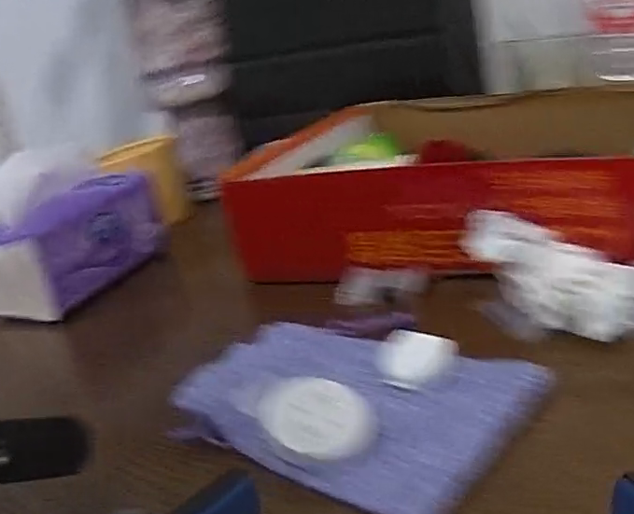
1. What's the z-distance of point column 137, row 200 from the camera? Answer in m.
Approx. 0.561 m
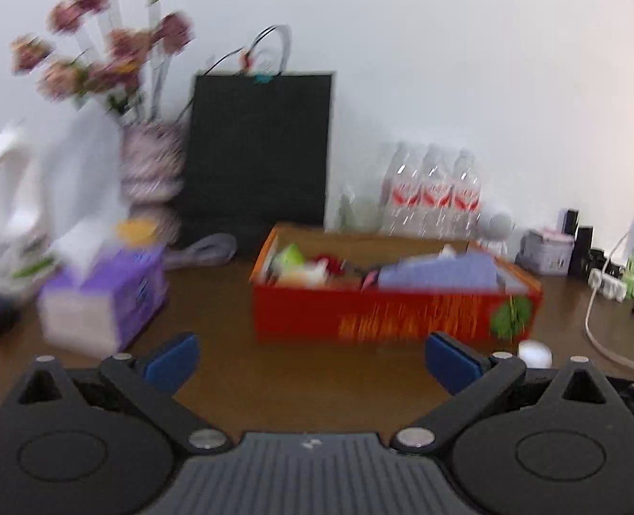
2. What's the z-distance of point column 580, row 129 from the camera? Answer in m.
Approx. 0.622 m
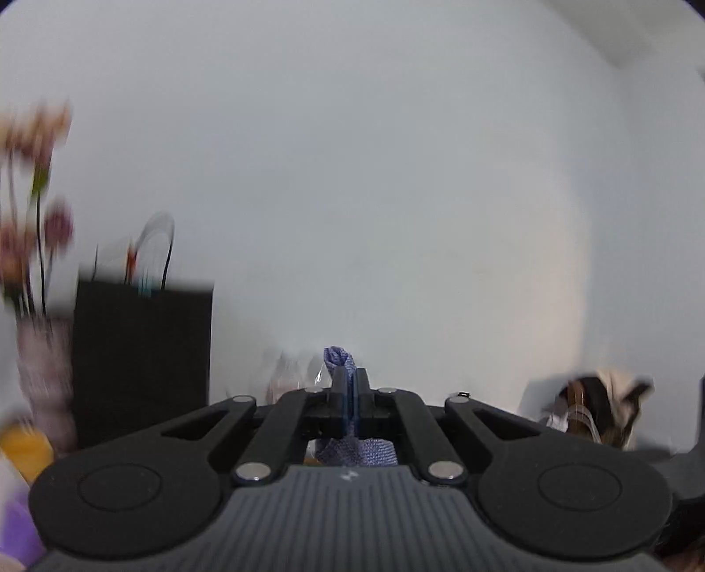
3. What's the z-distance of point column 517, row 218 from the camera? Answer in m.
Approx. 0.809 m
